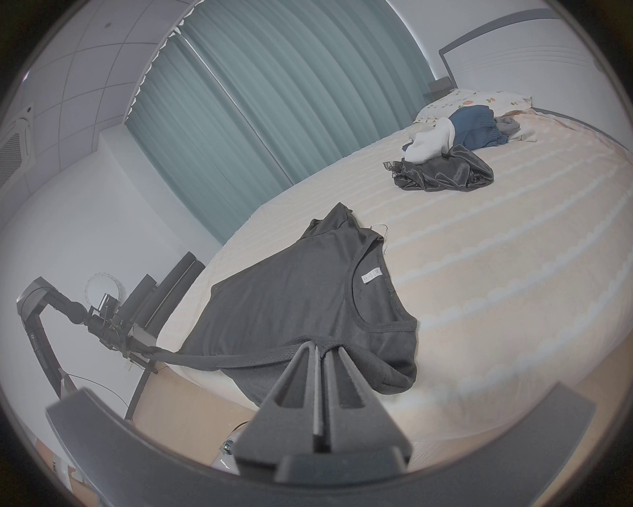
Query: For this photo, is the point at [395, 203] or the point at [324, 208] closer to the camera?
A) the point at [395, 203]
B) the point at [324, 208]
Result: A
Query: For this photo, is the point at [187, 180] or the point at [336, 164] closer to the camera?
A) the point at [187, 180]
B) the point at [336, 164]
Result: B
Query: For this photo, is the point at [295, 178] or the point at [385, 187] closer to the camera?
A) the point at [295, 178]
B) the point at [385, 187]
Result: B
